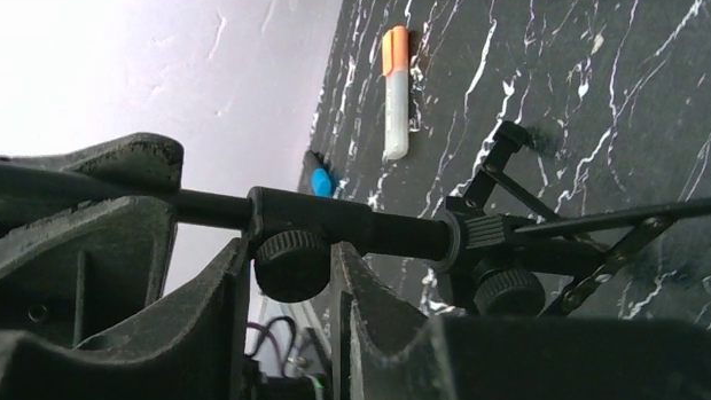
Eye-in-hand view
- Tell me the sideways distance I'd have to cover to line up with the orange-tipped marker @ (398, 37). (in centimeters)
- Right 8.2 cm.
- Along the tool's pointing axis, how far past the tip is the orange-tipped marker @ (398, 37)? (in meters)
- About 0.292 m.
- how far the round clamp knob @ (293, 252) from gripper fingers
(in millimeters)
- About 15 mm.
